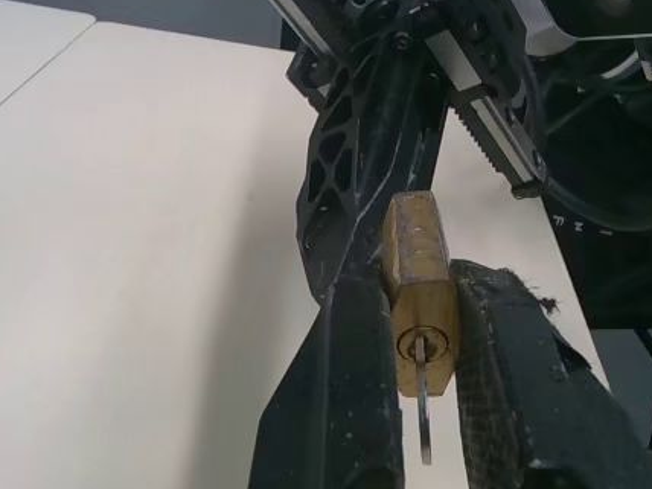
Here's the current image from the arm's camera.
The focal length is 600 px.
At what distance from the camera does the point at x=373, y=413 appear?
About 6.5 cm from the camera.
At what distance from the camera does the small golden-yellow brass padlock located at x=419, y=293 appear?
About 8.8 cm from the camera.
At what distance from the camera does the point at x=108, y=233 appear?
About 32.7 cm from the camera.
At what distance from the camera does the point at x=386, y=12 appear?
About 14.3 cm from the camera.
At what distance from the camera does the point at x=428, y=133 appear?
About 14.4 cm from the camera.
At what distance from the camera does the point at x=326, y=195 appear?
About 12.2 cm from the camera.
